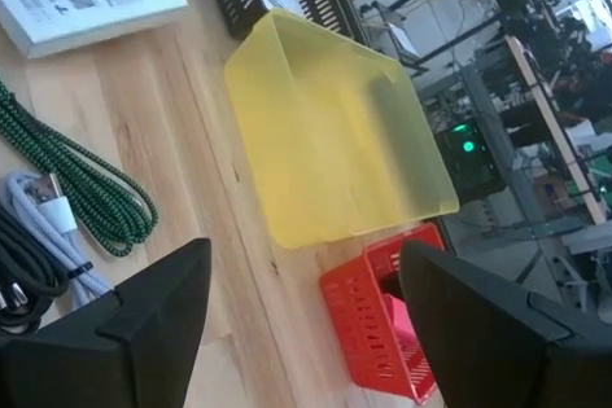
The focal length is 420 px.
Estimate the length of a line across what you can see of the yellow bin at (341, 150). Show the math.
True span ≈ 21.5 cm
Opposite edges: (305, 20), (368, 231)
Span in the image = √((368 − 305)² + (231 − 20)²) = 220 px
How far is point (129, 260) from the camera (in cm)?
23.5
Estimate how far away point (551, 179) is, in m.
2.585
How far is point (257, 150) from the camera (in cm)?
33.0
